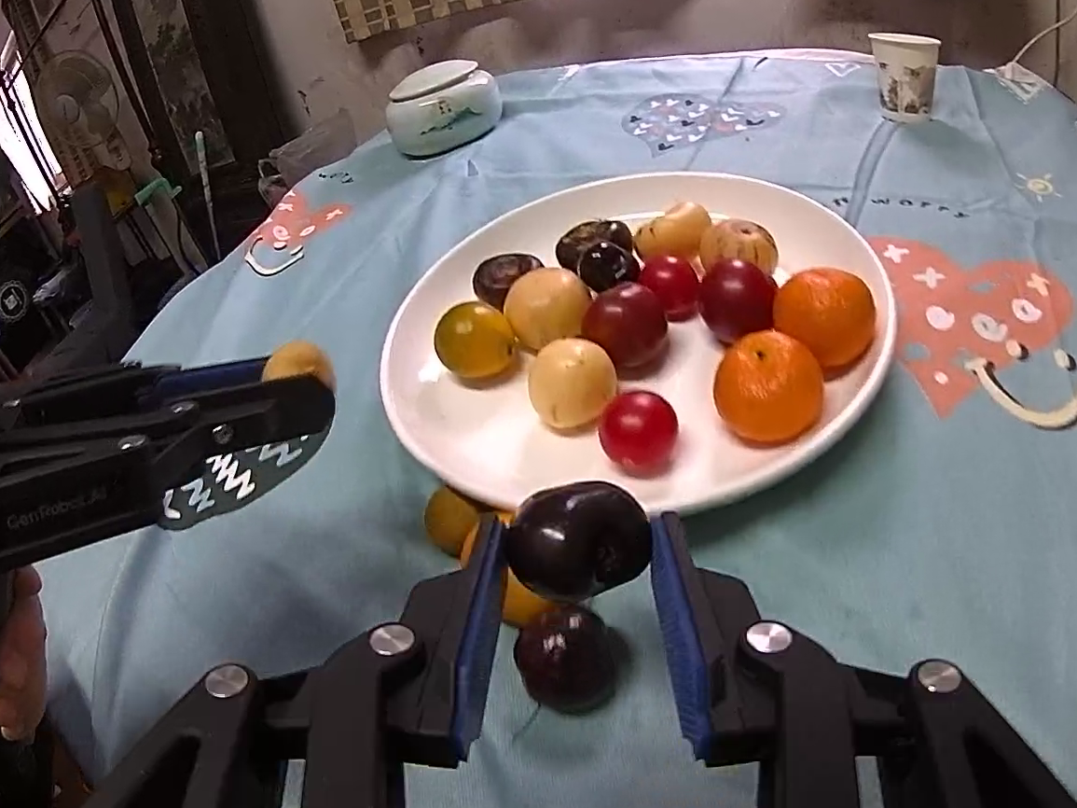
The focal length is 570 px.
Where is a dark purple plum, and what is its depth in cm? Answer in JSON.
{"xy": [579, 551], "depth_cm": 11.4}
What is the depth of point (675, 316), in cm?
28.8
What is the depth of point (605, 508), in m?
0.119
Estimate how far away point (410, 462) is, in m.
0.269
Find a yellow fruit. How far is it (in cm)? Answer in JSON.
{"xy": [451, 519], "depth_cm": 21.4}
